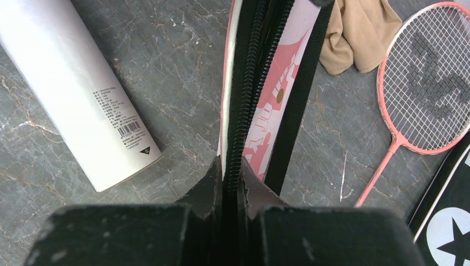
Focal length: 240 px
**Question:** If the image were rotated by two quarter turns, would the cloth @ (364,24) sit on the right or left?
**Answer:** Left.

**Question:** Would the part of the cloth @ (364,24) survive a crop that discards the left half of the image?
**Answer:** Yes.

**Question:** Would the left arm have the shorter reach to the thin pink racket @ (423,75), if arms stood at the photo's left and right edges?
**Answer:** No.

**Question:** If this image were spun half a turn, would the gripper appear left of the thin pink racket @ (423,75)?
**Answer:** No.

